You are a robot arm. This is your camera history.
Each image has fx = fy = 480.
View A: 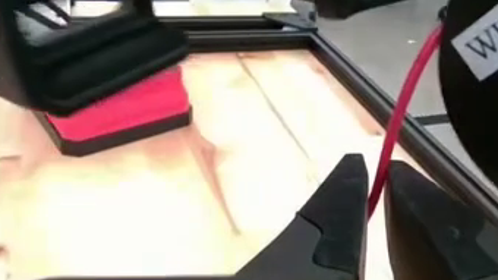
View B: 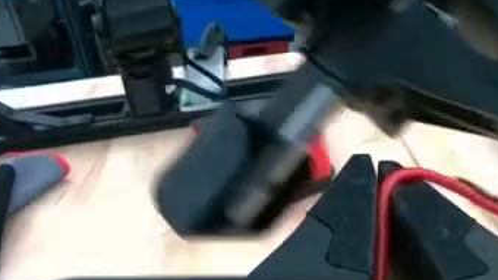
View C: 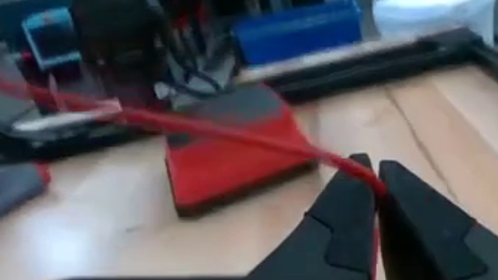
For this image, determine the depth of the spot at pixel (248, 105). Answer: 39.0 cm.
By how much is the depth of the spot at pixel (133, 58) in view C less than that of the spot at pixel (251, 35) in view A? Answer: 9.0 cm.
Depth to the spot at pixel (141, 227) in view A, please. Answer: 34.0 cm.
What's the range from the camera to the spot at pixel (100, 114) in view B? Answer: 59.3 cm.
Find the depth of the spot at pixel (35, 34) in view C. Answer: 229.8 cm.
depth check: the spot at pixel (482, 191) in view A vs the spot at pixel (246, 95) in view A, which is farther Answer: The spot at pixel (246, 95) in view A.
